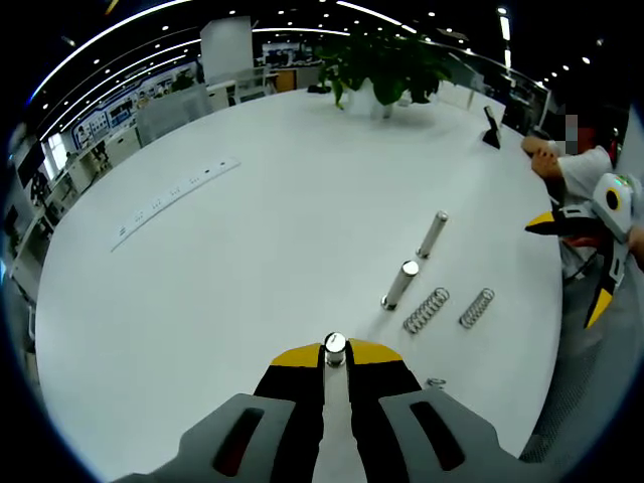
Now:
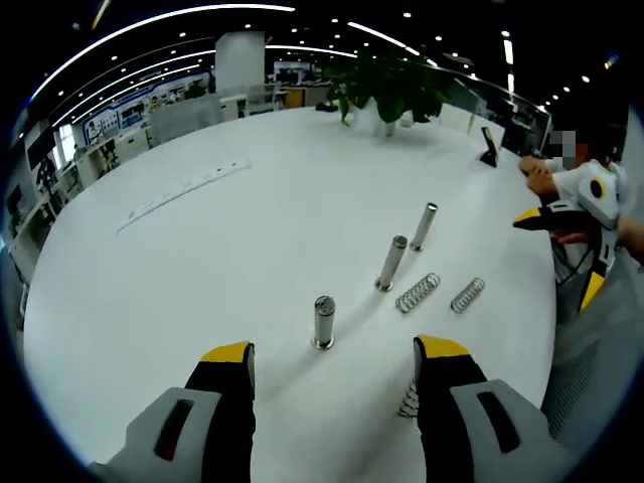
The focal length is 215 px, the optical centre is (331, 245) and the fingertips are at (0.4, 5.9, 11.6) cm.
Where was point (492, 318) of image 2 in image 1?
[499, 331]
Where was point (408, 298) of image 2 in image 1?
[416, 317]
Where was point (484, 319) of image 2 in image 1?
[493, 334]
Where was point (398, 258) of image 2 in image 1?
[408, 282]
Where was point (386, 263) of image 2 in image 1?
[394, 284]
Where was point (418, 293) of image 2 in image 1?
[426, 311]
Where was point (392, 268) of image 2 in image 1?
[401, 288]
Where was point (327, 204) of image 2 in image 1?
[325, 206]
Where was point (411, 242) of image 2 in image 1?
[418, 250]
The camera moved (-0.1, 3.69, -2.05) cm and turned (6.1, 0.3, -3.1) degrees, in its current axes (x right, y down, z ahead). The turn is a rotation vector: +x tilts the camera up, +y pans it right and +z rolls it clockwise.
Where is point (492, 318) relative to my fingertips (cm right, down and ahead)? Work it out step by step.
In image 1: (499, 331)
Lens distortion: too large to triangulate
Depth by eye: about 17.1 cm
Right of the camera: about 17.2 cm
Down from the camera: about 7.8 cm
From the fingertips = (right, down, depth) - fingertips = (17.2, 7.8, 17.1) - (0.4, 5.9, 11.6) = (16.8, 1.9, 5.5) cm
Would the fingertips close on that exact spot? no
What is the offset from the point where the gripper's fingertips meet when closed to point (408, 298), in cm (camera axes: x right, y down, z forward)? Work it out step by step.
In image 1: (416, 317)
Lens distortion: too large to triangulate
Depth by eye: about 18.4 cm
Right of the camera: about 7.0 cm
Down from the camera: about 4.9 cm
From the fingertips = (right, down, depth) - fingertips = (7.0, 4.9, 18.4) - (0.4, 5.9, 11.6) = (6.6, -1.0, 6.8) cm
Would the fingertips close on that exact spot? no
